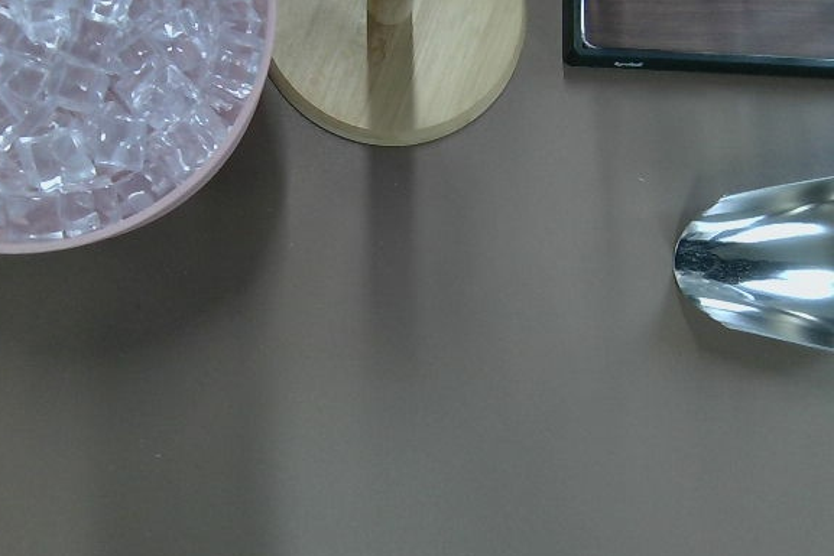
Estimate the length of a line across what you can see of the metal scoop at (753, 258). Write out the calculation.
True size ≈ 7.6 cm
Endpoints: (753, 189), (753, 334)
Size in the image = 334 − 189 = 145 px
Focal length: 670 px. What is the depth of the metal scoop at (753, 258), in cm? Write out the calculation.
Depth = focal length × true size ÷ size in the image = 670 × 7.6 ÷ 145 = 35.1 cm
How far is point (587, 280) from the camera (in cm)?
36.6
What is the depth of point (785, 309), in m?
0.350
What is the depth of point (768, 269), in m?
0.352
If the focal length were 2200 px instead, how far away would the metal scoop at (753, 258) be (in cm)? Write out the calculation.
Depth = focal length × true size ÷ size in the image = 2200 × 7.6 ÷ 145 = 115.3 cm
